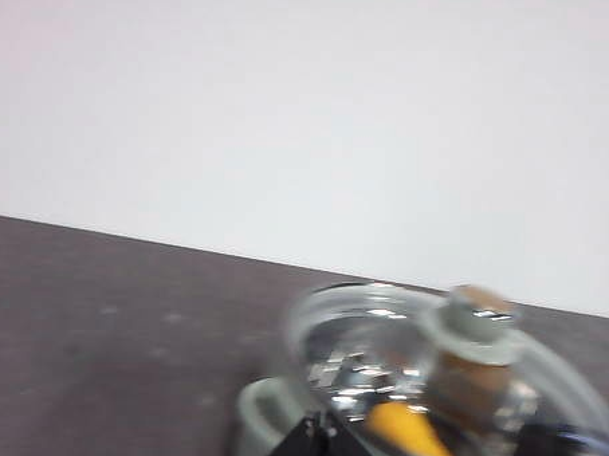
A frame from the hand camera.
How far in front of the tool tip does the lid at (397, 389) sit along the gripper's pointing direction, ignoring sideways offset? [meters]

0.334 meters.

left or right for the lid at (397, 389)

Right.

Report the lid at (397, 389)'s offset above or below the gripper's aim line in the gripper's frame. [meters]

0.168 meters down.

